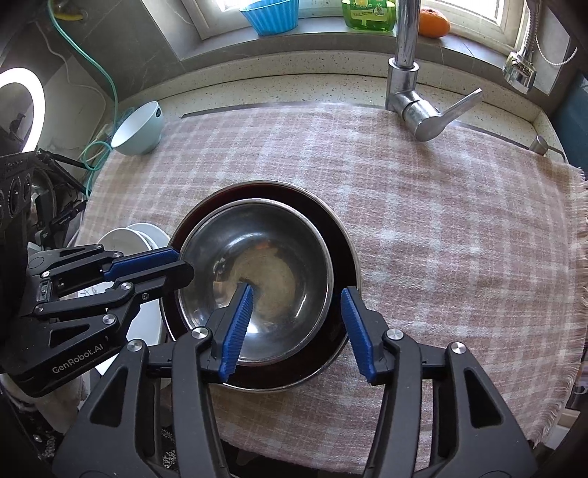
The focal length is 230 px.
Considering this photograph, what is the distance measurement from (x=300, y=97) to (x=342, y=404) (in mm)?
418

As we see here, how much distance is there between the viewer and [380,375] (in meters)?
0.06

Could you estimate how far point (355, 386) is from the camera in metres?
0.16

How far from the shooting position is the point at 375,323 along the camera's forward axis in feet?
0.27

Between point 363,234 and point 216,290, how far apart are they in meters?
0.14

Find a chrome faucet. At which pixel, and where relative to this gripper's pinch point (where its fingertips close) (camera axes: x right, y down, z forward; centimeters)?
(407, 74), offset (12.4, -21.2, 5.5)

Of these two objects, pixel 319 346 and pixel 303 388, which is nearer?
pixel 319 346

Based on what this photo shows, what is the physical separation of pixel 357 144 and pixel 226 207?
0.17 metres

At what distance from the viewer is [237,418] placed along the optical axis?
0.549 ft

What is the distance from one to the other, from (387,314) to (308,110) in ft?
0.86

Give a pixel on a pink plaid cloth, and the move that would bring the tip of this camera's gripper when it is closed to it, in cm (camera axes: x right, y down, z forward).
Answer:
(422, 220), offset (12.3, -4.8, 6.7)

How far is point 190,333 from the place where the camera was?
72 millimetres

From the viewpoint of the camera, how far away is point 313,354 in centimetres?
11.9

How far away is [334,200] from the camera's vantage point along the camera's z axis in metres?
0.22

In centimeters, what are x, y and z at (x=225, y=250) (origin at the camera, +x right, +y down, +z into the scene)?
(-5.4, 1.4, 17.0)

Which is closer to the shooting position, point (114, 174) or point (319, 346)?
point (319, 346)

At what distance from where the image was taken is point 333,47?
0.29 meters

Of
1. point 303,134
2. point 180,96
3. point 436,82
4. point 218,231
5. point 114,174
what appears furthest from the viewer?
point 180,96

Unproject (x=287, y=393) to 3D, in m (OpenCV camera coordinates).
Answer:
(-0.007, 0.148, 0.169)
